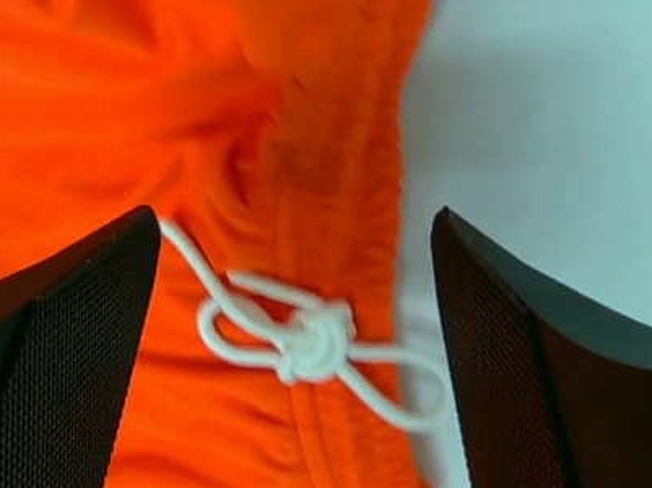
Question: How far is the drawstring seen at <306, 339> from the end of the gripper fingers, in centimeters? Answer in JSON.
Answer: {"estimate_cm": 10.5}

